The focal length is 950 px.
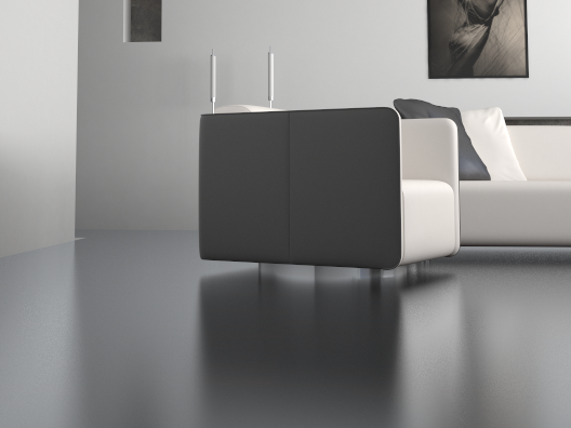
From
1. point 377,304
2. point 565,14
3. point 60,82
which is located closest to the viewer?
point 377,304

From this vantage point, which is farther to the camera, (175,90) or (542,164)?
(175,90)

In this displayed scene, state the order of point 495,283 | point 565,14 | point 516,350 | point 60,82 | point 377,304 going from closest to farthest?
1. point 516,350
2. point 377,304
3. point 495,283
4. point 60,82
5. point 565,14

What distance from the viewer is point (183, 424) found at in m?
1.51

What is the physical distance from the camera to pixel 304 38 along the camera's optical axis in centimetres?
735

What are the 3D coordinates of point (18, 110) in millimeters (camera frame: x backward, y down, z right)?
(-4863, -533, -1390)

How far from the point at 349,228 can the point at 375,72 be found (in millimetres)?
3831

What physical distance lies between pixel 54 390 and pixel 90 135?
5905 millimetres

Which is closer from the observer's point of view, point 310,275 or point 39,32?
point 310,275

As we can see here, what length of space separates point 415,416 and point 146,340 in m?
0.86

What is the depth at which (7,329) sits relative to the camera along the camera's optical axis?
7.93ft

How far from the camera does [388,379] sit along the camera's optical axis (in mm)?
1871

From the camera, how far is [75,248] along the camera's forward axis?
537cm

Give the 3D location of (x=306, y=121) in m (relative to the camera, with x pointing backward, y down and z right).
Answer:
(-3.78, -0.37, 0.08)

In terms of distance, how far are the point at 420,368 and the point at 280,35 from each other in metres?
5.63

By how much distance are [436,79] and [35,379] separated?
5.90 meters

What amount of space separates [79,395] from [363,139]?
2.17m

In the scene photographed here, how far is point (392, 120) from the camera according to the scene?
3.62 m

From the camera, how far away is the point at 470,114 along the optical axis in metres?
5.49

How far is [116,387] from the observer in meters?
1.76

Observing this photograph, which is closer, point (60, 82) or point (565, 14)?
point (60, 82)

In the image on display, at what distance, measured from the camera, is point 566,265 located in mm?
4503

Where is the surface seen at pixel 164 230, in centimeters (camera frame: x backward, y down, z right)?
(-735, 13, -93)
